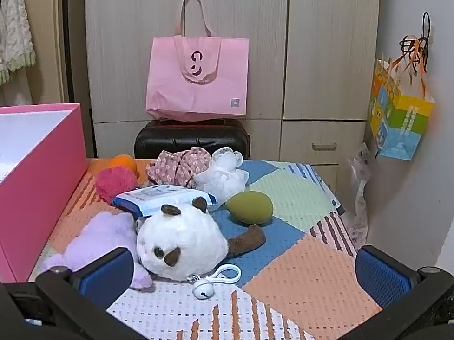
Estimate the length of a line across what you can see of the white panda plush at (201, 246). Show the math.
True size ≈ 7.0 cm
Opposite edges: (185, 204), (211, 271)
Apparent size = √((211 − 185)² + (271 − 204)²) = 72 px
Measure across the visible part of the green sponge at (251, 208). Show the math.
True size ≈ 5.5 cm
Opposite edges: (226, 208), (273, 208)
Apparent size = 273 − 226 = 47 px
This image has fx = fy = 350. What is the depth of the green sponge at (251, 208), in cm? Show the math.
Depth = focal length × true size / apparent size = 350 × 5.5 / 47 = 41.0 cm
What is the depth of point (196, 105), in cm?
106.3
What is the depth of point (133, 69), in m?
1.135
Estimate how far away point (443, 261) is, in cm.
79.6
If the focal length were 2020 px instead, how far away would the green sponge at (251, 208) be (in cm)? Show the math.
Depth = focal length × true size / apparent size = 2020 × 5.5 / 47 = 236.4 cm
